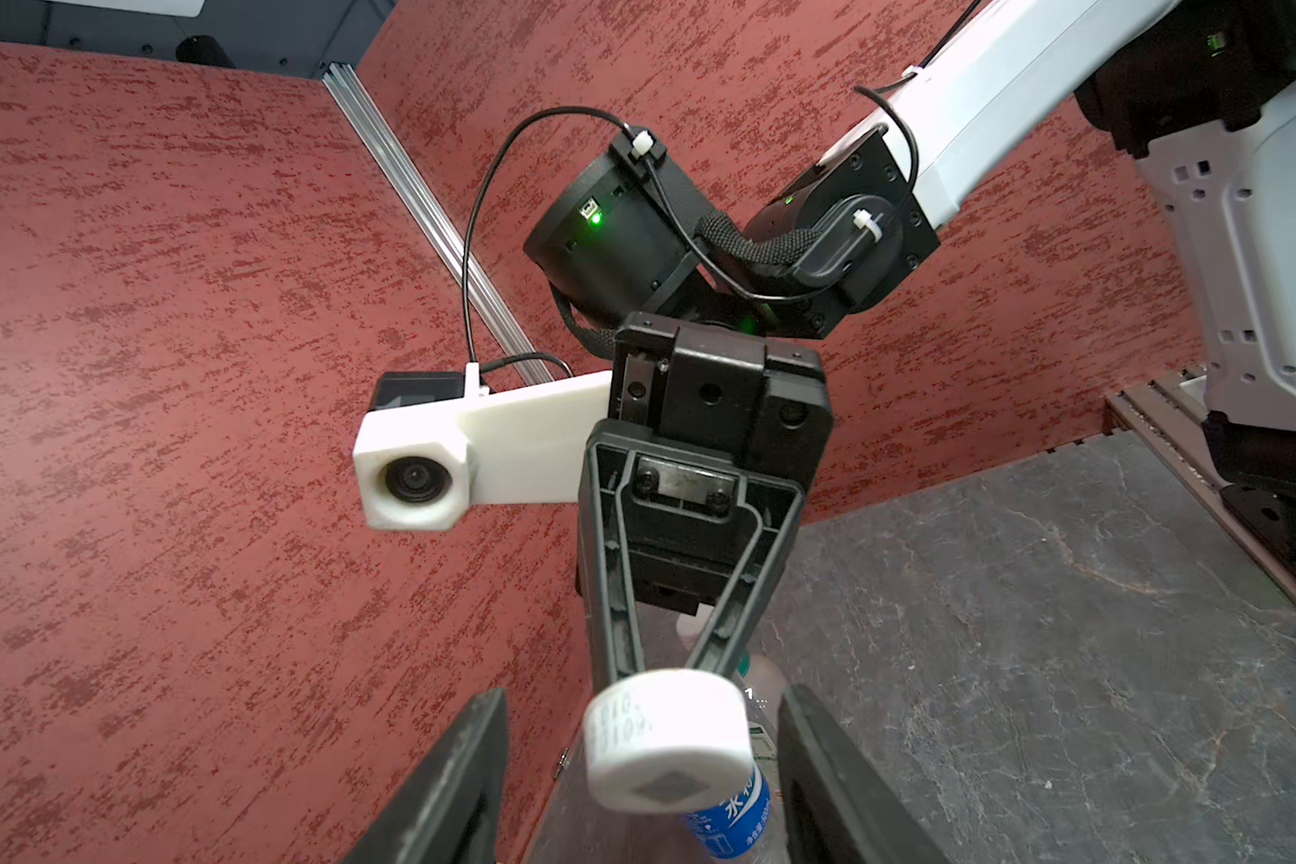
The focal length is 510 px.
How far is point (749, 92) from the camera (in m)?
0.654
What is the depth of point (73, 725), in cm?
37.8
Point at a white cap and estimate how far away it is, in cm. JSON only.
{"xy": [668, 738], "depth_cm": 8.3}
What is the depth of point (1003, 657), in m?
0.466
